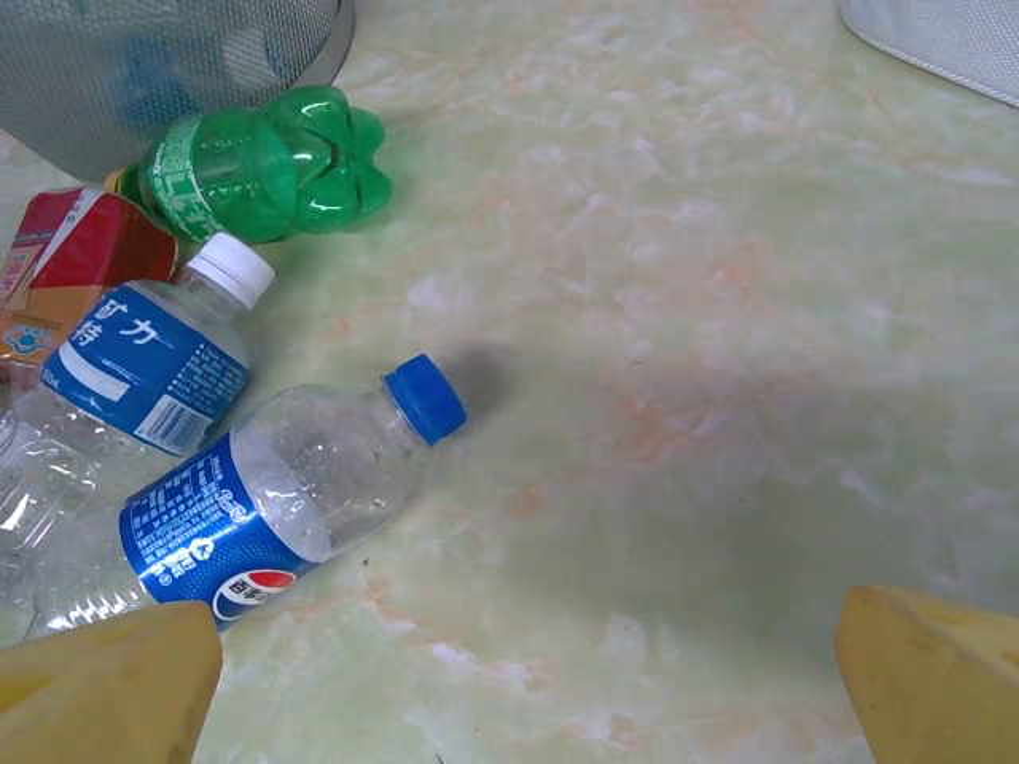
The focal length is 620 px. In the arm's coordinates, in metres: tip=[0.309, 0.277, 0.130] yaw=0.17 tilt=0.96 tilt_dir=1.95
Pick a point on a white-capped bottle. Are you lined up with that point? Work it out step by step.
White-capped bottle: at (152, 374)
Spot straight below the gripper: (633, 670)
Error right in the image ≈ -0.161 m
Error up in the image ≈ 0.104 m
Image right, in the arm's axes = (cos(yaw), sin(yaw)) = (cos(0.17), sin(0.17)) = (0.986, 0.169)
Image up, in the arm's axes = (-sin(yaw), cos(yaw)) = (-0.169, 0.986)
Move = error right * image right + error up * image up = -0.161 * (0.986, 0.169) + 0.104 * (-0.169, 0.986) = (-0.176, 0.075) m
Target = tip + move = (0.309, 0.277) + (-0.176, 0.075) = (0.133, 0.352) m
Length of the move = sqrt((-0.176)^2 + 0.075^2) = 0.191 m
Lined up (within 0.02 m)? 0.191 >= 0.02, so no
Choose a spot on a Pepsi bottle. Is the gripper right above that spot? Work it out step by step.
Pepsi bottle: at (271, 510)
Spot straight below the gripper: (633, 670)
Error right in the image ≈ -0.099 m
Error up in the image ≈ 0.045 m
Image right, in the arm's axes = (cos(yaw), sin(yaw)) = (cos(0.17), sin(0.17)) = (0.986, 0.169)
Image up, in the arm's axes = (-sin(yaw), cos(yaw)) = (-0.169, 0.986)
Move = error right * image right + error up * image up = -0.099 * (0.986, 0.169) + 0.045 * (-0.169, 0.986) = (-0.105, 0.028) m
Target = tip + move = (0.309, 0.277) + (-0.105, 0.028) = (0.204, 0.305) m
Length of the move = sqrt((-0.105)^2 + 0.028^2) = 0.109 m
Lined up (within 0.02 m)? 0.109 >= 0.02, so no
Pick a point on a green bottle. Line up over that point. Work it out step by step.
Green bottle: at (271, 166)
Spot straight below the gripper: (633, 670)
Error right in the image ≈ -0.123 m
Error up in the image ≈ 0.197 m
Image right, in the arm's axes = (cos(yaw), sin(yaw)) = (cos(0.17), sin(0.17)) = (0.986, 0.169)
Image up, in the arm's axes = (-sin(yaw), cos(yaw)) = (-0.169, 0.986)
Move = error right * image right + error up * image up = -0.123 * (0.986, 0.169) + 0.197 * (-0.169, 0.986) = (-0.155, 0.173) m
Target = tip + move = (0.309, 0.277) + (-0.155, 0.173) = (0.154, 0.450) m
Length of the move = sqrt((-0.155)^2 + 0.173^2) = 0.232 m
Already lined up (within 0.02 m)? 0.232 >= 0.02, so no
